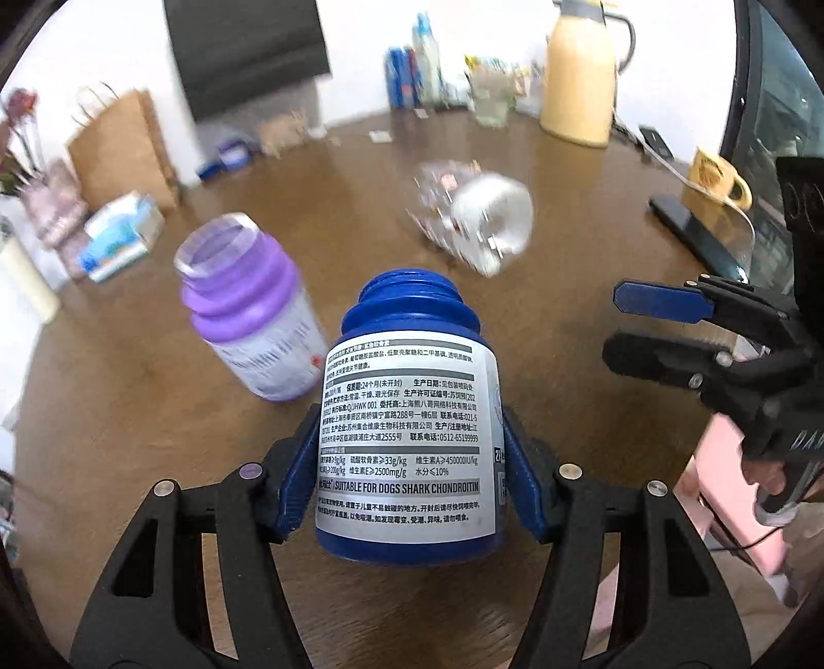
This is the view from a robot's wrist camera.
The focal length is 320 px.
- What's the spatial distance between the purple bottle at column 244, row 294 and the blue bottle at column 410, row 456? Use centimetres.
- 9.9 cm
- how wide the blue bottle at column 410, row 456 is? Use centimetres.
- 5.7 cm
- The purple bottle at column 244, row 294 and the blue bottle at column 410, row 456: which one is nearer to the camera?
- the blue bottle
